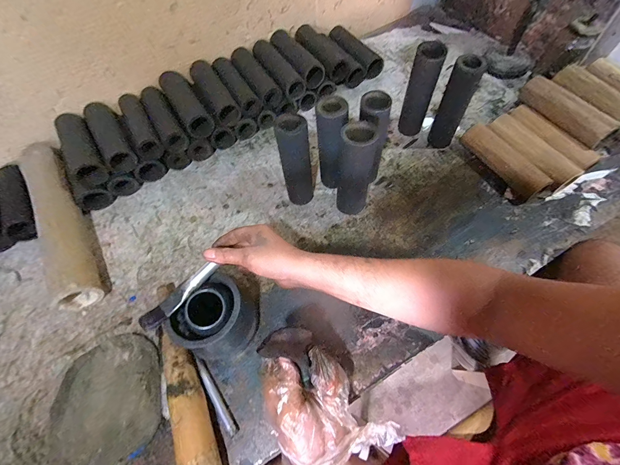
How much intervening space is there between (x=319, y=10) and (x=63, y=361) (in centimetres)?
90.8

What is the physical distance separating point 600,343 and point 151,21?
831 mm

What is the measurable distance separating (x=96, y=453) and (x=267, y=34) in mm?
865

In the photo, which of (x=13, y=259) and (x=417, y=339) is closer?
(x=417, y=339)

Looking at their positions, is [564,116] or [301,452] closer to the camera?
[301,452]

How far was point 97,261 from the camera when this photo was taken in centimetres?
54.6

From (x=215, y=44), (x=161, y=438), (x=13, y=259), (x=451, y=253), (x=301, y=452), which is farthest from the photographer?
(x=215, y=44)

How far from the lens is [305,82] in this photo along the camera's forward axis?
0.66m

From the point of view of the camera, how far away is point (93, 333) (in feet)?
1.61

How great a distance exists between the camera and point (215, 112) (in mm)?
615

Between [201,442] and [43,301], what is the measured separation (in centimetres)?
41.3

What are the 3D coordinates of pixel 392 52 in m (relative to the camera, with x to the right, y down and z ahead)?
(0.226, -0.493, 0.797)

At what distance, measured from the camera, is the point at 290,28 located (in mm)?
724

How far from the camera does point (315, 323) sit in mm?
471

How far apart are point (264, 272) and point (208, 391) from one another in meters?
0.20

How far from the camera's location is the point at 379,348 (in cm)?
44.6

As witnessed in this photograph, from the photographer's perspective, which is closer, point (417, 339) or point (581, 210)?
point (417, 339)

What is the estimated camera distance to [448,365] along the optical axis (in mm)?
899

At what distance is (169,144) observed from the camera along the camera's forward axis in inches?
23.73

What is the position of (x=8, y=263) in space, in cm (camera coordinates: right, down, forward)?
(-59.0, 6.1, 56.9)

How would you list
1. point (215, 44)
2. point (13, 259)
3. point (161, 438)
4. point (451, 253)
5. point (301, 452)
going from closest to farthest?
point (301, 452), point (161, 438), point (451, 253), point (13, 259), point (215, 44)

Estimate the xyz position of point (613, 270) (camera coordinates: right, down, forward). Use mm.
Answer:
(484, 61, 465)

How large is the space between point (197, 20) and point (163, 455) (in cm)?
78.7
